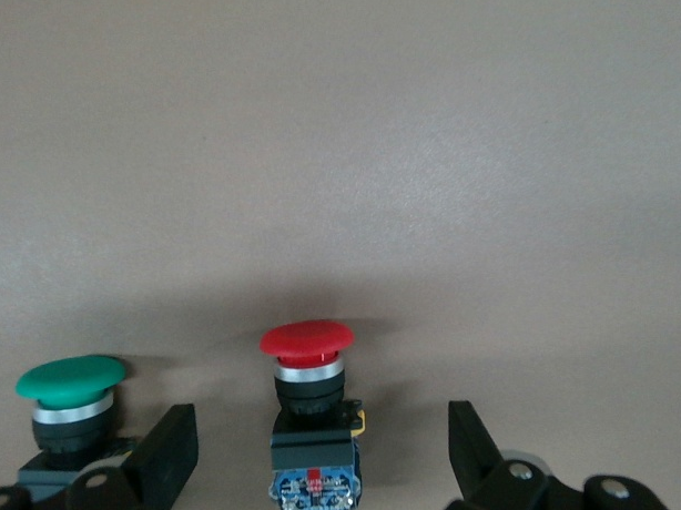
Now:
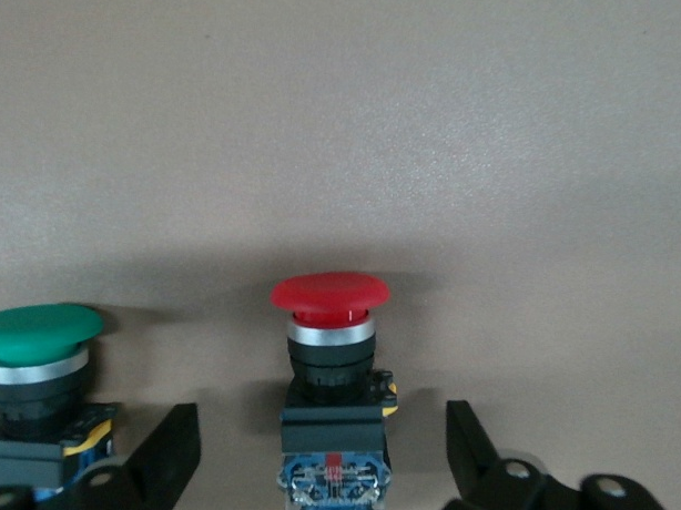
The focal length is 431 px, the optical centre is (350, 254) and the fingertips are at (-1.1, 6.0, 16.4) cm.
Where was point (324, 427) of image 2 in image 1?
[305, 448]
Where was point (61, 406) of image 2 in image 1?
[94, 440]
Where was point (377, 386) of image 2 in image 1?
[348, 412]
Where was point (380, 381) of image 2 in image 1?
[351, 409]
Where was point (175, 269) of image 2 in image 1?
[183, 324]
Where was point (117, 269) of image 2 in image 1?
[135, 326]
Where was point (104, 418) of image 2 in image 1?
[127, 450]
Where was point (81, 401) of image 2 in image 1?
[108, 437]
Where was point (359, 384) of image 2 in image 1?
[333, 411]
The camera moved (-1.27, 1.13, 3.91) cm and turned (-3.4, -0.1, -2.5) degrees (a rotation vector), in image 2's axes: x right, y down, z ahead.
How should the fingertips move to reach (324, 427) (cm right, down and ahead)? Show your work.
Match in image 1: (305, 448)
Lens distortion: small
With the camera's turn undone = (305, 448) rotated by (3.4, 0.1, 2.5) degrees = (299, 416)
Parallax in x = 299 - 324 = -25 px
Pixels from centre = 299 - 350 = -51 px
Depth = (focal length × move right - pixels from centre × move ahead) / parallax = (431 × (-1.27) - (-51) × 3.91) / (-25) = (-547.37 - (-199.41)) / (-25) = -347.96 / (-25) = 13.9 cm
Right of the camera = (x - centre x) × depth / focal length = (324 - 350) × 13.9 / 431 = -0.8 cm
Down from the camera = (y - centre y) × depth / focal length = (427 - 254) × 13.9 / 431 = 5.6 cm
Offset = (right, down, depth) - fingertips = (-0.8, 5.6, 13.9) - (-1.1, 6.0, 16.4) = (0.3, -0.4, -2.5) cm
Between the fingers? yes
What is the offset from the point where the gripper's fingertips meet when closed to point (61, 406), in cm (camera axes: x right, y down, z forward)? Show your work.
Match in image 1: (94, 440)
Lens distortion: small
With the camera's turn undone = (94, 440) rotated by (3.4, 0.1, 2.5) degrees = (94, 399)
Parallax in x = 94 - 61 = 33 px
Pixels from centre = 94 - 350 = -256 px
Depth = (focal length × move right - pixels from centre × move ahead) / parallax = (431 × (-1.27) - (-256) × 3.91) / 33 = (-547.37 - (-1000.96)) / 33 = 453.59 / 33 = 13.7 cm
Right of the camera = (x - centre x) × depth / focal length = (61 - 350) × 13.7 / 431 = -9.2 cm
Down from the camera = (y - centre y) × depth / focal length = (406 - 254) × 13.7 / 431 = 4.8 cm
Offset = (right, down, depth) - fingertips = (-9.2, 4.8, 13.7) - (-1.1, 6.0, 16.4) = (-8.1, -1.2, -2.7) cm
Between the fingers? no
